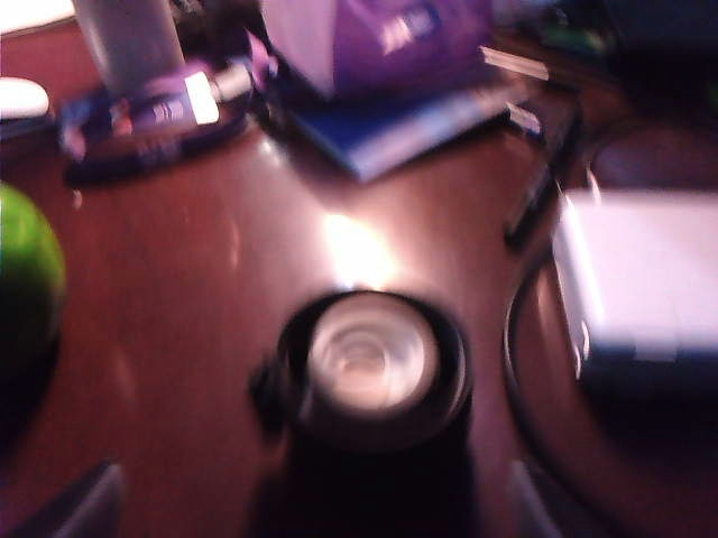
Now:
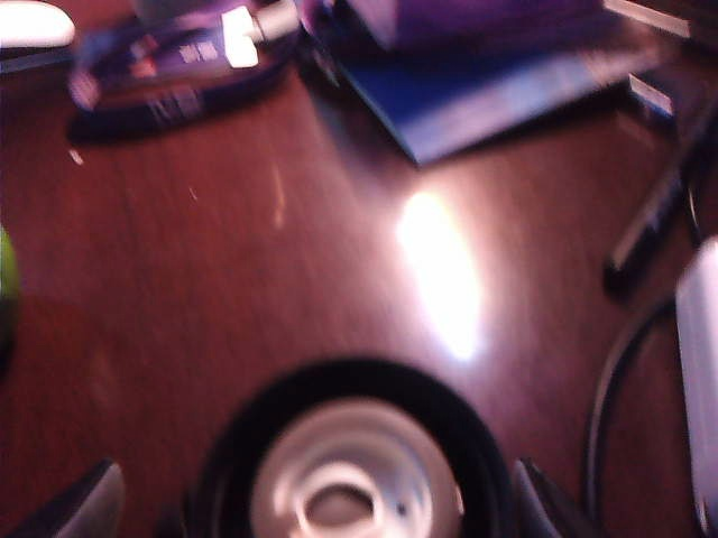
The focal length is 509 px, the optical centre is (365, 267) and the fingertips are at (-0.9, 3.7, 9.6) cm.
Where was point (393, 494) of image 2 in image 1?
[394, 350]
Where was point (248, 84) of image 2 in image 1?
[215, 133]
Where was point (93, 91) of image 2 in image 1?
[81, 147]
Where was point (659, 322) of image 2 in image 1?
[543, 264]
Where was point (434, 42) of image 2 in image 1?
[363, 90]
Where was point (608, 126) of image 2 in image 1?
[498, 146]
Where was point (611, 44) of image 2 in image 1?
[493, 84]
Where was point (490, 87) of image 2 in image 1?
[408, 119]
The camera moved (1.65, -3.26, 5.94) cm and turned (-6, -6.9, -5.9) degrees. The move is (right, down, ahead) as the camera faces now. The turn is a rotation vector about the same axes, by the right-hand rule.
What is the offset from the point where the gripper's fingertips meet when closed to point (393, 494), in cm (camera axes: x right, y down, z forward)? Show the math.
In image 1: (394, 350)
Lens distortion: small
Without the rotation = (394, 350) rotated by (6, 6.9, 5.9) degrees = (449, 302)
Shift in y = 302 - 494 = -192 px
Pixels from centre = 302 - 267 = 35 px
Depth = (focal length * move down - pixels from centre * move ahead) / shift = (509 * (-3.26) - 35 * 5.94) / (-192) = (-1659.34 - 207.9) / (-192) = -1867.24 / (-192) = 9.7 cm
Right of the camera = (x - centre x) * depth / focal length = (393 - 365) * 9.7 / 509 = 0.5 cm
Down from the camera = (y - centre y) * depth / focal length = (494 - 267) * 9.7 / 509 = 4.3 cm
Offset = (right, down, depth) - fingertips = (0.5, 4.3, 9.7) - (-0.9, 3.7, 9.6) = (1.4, 0.6, 0.1) cm
Is that point where the fingertips would close? yes
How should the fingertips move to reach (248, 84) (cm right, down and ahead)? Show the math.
In image 1: (215, 133)
Lens distortion: small
Without the rotation = (215, 133) rotated by (6, 6.9, 5.9) degrees = (293, 67)
Shift in x = 293 - 248 = 45 px
Pixels from centre = 293 - 365 = -72 px
Depth = (focal length * move right - pixels from centre * move ahead) / shift = (509 * 1.65 - (-72) * 5.94) / 45 = (839.85 - (-427.68)) / 45 = 1267.53 / 45 = 28.2 cm
Right of the camera = (x - centre x) * depth / focal length = (248 - 365) * 28.2 / 509 = -6.5 cm
Down from the camera = (y - centre y) * depth / focal length = (84 - 267) * 28.2 / 509 = -10.1 cm
Offset = (right, down, depth) - fingertips = (-6.5, -10.1, 28.2) - (-0.9, 3.7, 9.6) = (-5.6, -13.8, 18.6) cm
Is that point where the fingertips would close? no
